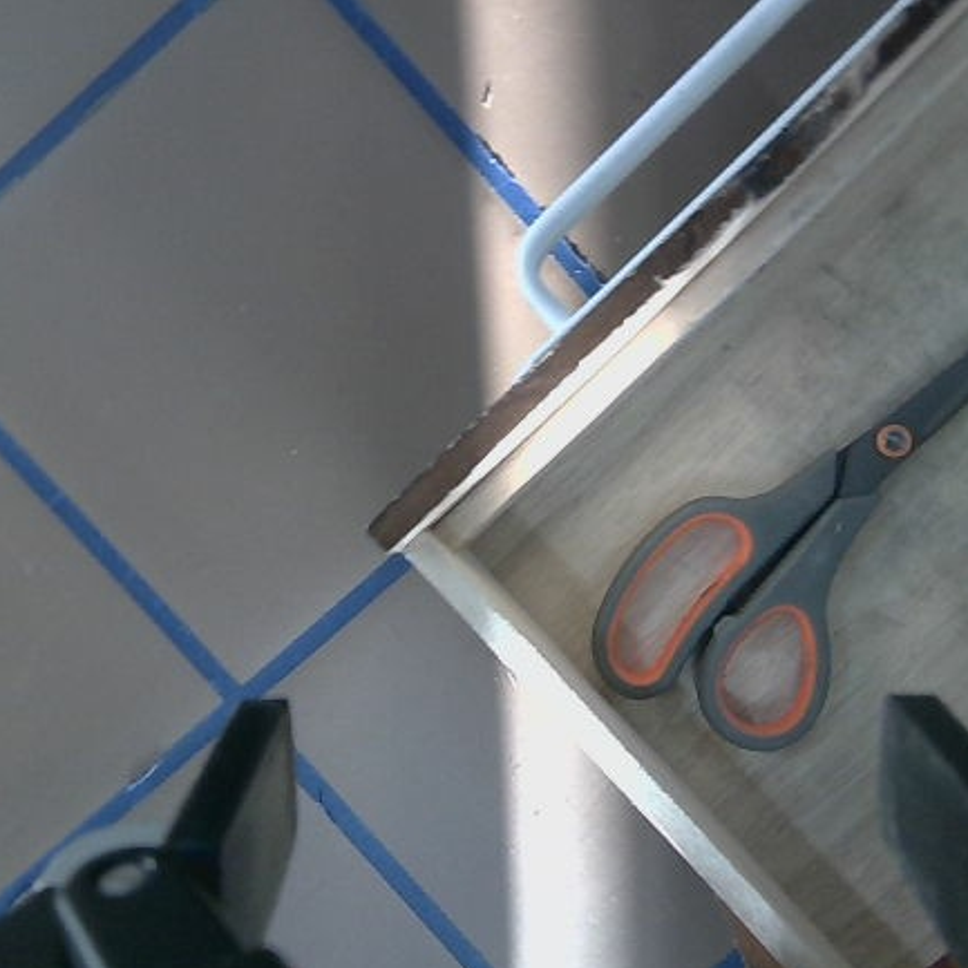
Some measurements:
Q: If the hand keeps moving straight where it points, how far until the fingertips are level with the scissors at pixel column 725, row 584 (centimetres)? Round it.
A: 16
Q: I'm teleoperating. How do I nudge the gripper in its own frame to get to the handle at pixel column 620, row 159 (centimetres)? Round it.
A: 2 right, 9 up and 16 forward
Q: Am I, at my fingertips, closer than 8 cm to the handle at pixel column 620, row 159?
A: no
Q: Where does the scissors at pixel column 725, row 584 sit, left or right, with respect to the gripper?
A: right
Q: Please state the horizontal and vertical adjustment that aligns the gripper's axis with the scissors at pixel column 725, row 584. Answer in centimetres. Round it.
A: 5 right and 3 down
